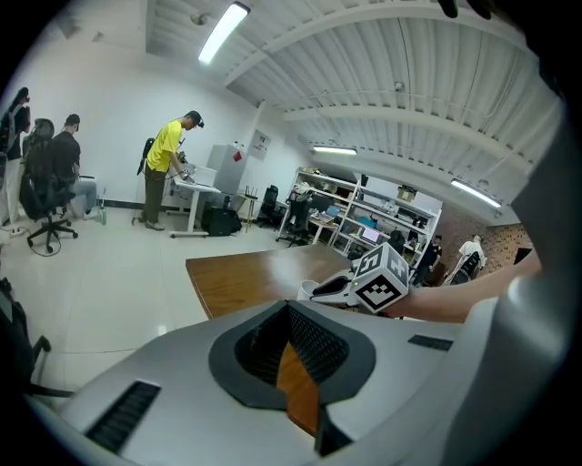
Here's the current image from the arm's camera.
Any idea how far the point at (319, 221) is from the white desk at (198, 187), in cm?
220
From the point at (386, 195), how far is the point at (205, 227), in cm?
370
I want to know how far the white desk at (198, 187) is from the camera. [cm]
153
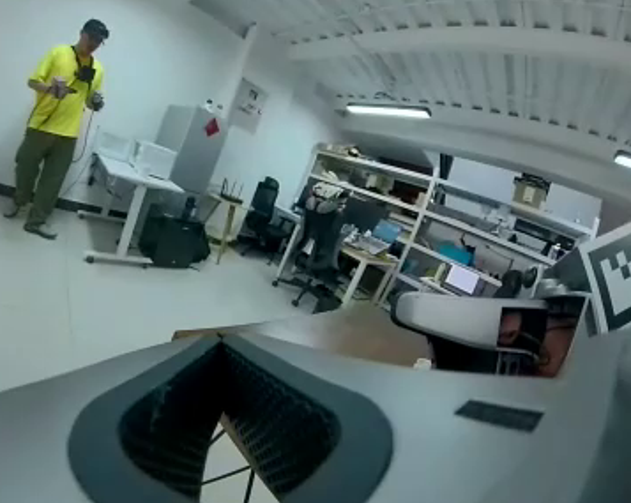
Any idea how far the yellow shirt at (53, 129) is from the point at (142, 293), in cm?
140
From the point at (315, 299), how far is the point at (449, 276), in cm?
149
I want to know how far the yellow shirt at (53, 129) is from the camera. [cm]
113
